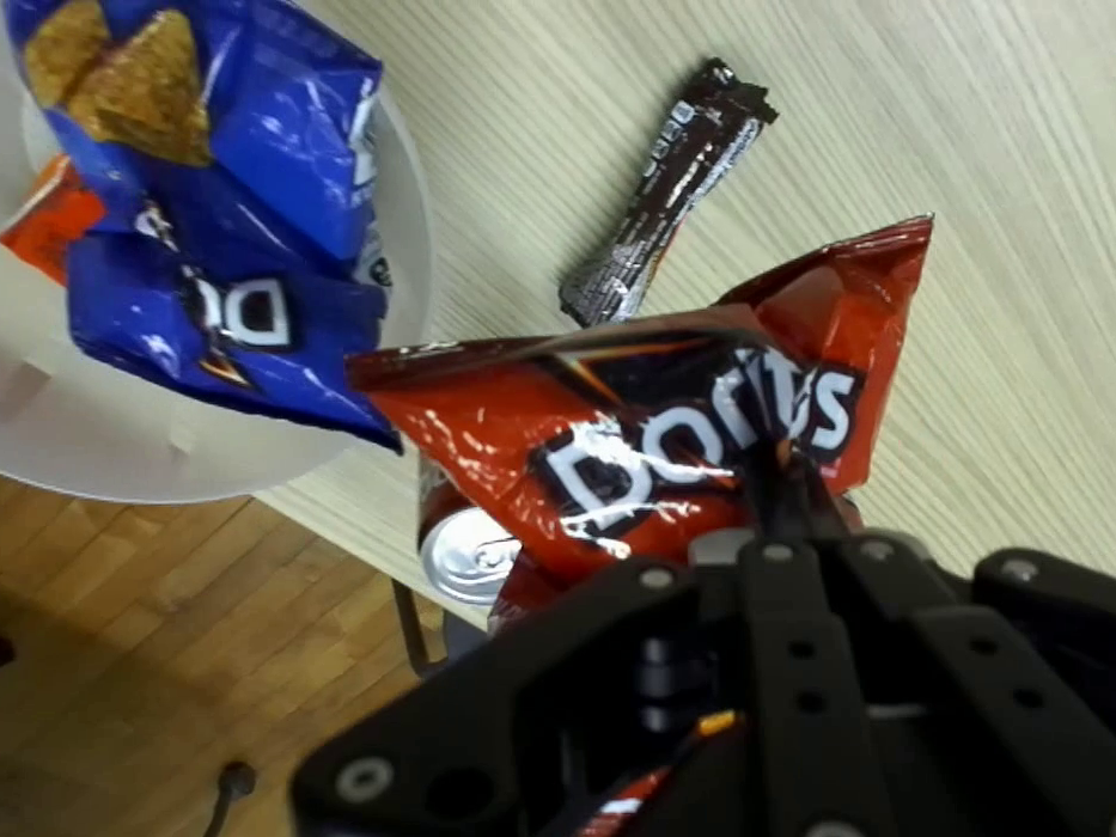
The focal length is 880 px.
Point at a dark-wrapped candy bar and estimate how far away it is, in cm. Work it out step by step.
Pixel: (671, 197)
Opposite edges: (572, 317), (743, 82)
Span in pixels = √((743 − 572)² + (317 − 82)²) = 291 px
Real span ≈ 12.1 cm
Depth = focal length × real span ÷ span in pixels = 880 × 12.1 ÷ 291 = 36.6 cm
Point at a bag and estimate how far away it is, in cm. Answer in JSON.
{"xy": [492, 431], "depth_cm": 16.3}
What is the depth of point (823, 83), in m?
0.366
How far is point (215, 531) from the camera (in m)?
1.358
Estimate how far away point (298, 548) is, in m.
1.405
